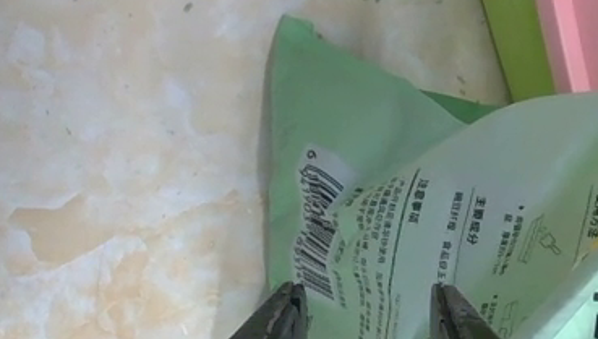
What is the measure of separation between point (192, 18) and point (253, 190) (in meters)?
0.087

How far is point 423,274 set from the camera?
267mm

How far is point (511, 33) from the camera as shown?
0.383 metres

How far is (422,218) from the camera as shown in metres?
0.268

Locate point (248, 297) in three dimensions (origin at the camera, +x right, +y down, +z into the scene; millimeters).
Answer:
(-25, 65, 358)

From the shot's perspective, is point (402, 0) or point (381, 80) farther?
point (402, 0)

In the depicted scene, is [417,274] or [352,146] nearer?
[417,274]

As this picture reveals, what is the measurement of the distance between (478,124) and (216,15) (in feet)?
0.450

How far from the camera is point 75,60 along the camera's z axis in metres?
0.316

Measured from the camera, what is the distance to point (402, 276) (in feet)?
0.896

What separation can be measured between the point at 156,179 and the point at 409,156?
121 millimetres

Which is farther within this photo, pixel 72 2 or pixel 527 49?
pixel 527 49

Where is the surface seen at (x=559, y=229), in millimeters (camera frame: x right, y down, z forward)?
(95, 22, 247)

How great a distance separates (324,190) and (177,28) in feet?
0.340

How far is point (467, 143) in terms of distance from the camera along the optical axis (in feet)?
0.891

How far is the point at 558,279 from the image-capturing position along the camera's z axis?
248 millimetres

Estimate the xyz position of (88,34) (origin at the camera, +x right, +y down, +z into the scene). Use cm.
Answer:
(-9.0, -5.8, 31.7)

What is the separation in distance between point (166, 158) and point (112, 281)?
2.44 inches

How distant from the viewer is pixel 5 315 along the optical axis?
313mm

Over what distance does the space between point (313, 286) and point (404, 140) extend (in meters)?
0.079

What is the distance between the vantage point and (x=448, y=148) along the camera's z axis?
27.7 centimetres

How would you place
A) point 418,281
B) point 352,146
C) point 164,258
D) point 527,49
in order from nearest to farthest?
point 418,281 < point 352,146 < point 164,258 < point 527,49

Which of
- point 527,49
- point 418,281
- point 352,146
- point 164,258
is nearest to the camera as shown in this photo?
point 418,281
